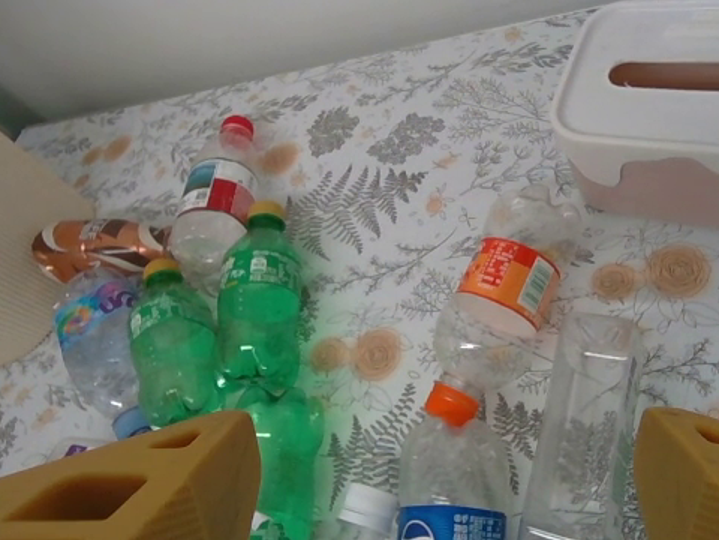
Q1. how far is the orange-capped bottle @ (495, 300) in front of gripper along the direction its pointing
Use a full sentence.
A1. Projected onto the approach axis, the distance from the fingertips to the orange-capped bottle @ (495, 300) comes to 22.8 centimetres.

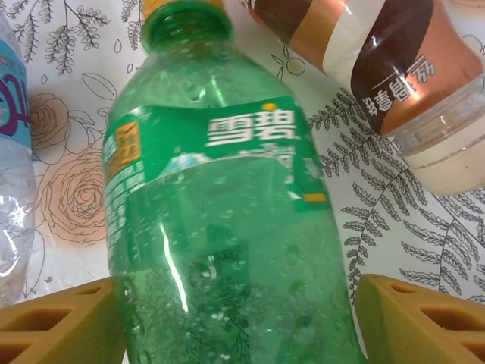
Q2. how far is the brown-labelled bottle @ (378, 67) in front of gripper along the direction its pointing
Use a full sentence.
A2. Projected onto the approach axis, the distance from the fingertips to the brown-labelled bottle @ (378, 67) comes to 2.6 centimetres.

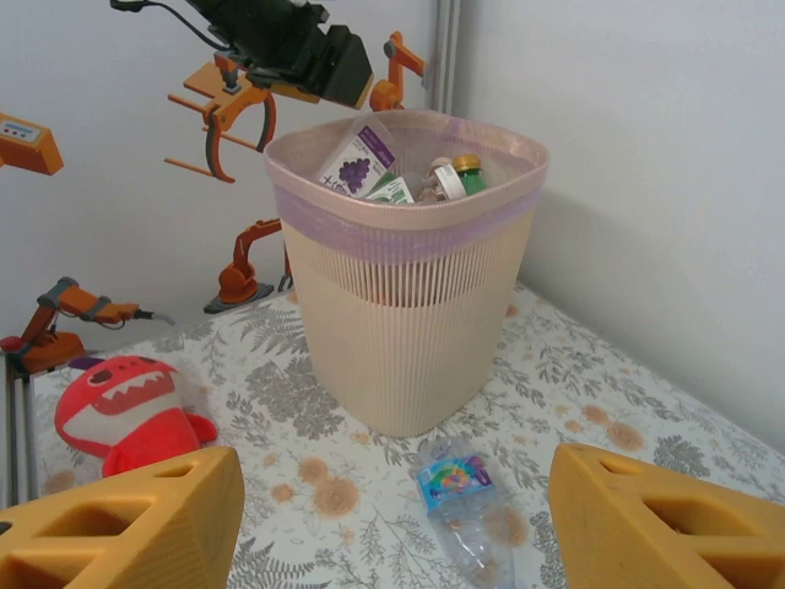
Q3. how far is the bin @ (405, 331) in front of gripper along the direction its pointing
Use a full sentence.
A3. Projected onto the approach axis, the distance from the fingertips to the bin @ (405, 331) comes to 33.2 centimetres.

